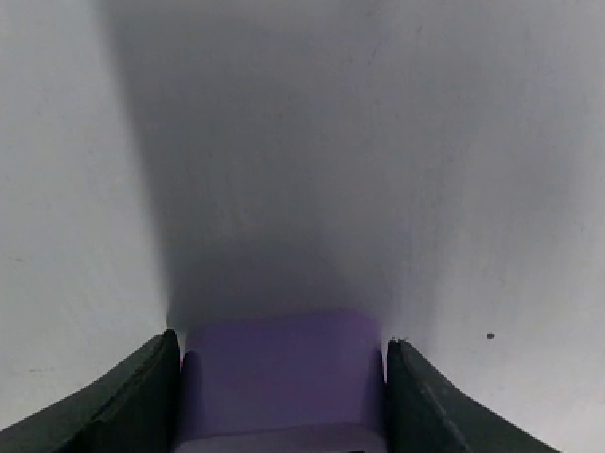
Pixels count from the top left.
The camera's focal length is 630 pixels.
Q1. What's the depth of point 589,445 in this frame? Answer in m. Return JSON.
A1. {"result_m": 0.183}

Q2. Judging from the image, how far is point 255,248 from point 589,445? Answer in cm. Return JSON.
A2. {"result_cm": 12.6}

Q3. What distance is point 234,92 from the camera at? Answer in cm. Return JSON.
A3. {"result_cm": 10.9}

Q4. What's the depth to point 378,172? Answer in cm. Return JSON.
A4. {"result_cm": 11.9}

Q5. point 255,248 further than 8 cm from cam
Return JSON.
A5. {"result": true}

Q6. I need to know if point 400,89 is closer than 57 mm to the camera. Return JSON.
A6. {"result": false}

